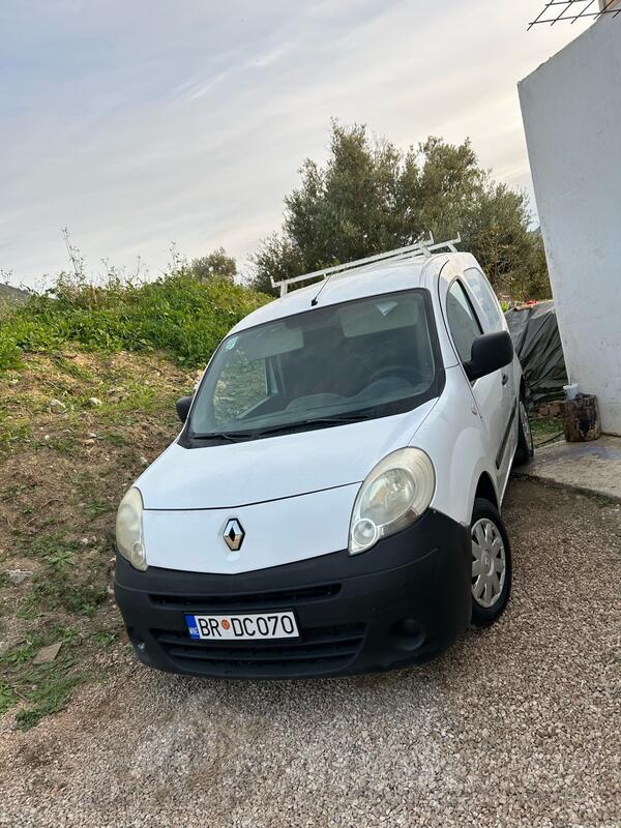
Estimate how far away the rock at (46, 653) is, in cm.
345.7
